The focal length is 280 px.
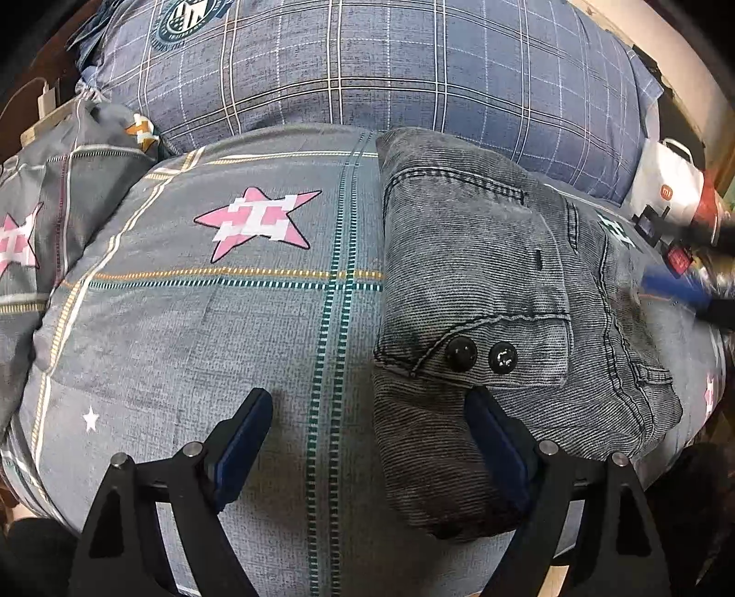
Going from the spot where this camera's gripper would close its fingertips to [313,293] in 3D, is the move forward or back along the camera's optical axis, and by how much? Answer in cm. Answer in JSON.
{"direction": "forward", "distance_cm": 3.9}

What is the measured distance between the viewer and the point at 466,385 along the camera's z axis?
0.119 meters

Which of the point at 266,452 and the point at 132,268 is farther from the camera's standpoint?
the point at 132,268

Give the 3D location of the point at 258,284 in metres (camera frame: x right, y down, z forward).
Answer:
(-0.069, -0.020, 0.171)

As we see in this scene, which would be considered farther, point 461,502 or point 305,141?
point 305,141

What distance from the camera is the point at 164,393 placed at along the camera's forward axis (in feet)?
0.406

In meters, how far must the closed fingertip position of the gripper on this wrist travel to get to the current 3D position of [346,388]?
0.014

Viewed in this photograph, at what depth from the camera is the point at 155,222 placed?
0.209 m

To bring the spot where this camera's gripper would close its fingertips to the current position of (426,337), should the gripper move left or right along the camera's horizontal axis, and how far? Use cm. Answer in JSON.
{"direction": "right", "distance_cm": 2.6}

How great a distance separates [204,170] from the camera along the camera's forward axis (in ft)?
0.871

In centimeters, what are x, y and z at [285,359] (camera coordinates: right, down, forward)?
(-4.3, 2.4, 14.5)

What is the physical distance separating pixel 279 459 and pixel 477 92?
0.501m

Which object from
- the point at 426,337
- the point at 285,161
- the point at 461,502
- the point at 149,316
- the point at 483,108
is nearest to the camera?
the point at 461,502

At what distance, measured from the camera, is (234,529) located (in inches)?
3.71

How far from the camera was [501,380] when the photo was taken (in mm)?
121

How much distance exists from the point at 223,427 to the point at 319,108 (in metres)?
0.413

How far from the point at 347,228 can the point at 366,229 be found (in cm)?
1.5

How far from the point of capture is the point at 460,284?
124 mm

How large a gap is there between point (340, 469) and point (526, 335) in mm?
110

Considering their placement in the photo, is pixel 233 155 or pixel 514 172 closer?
pixel 514 172

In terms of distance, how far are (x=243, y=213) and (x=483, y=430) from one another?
0.229 meters

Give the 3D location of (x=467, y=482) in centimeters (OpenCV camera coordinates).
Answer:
(3.9, 6.4, 8.9)

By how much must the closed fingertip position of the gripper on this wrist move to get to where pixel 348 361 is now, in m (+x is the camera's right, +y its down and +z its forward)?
(-0.009, -0.010, 0.017)

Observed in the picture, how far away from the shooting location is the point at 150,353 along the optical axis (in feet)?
0.444

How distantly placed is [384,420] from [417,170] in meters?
0.140

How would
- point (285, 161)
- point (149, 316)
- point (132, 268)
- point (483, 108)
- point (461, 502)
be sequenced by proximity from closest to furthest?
point (461, 502)
point (149, 316)
point (132, 268)
point (285, 161)
point (483, 108)

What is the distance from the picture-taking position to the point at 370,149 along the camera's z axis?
31.0cm
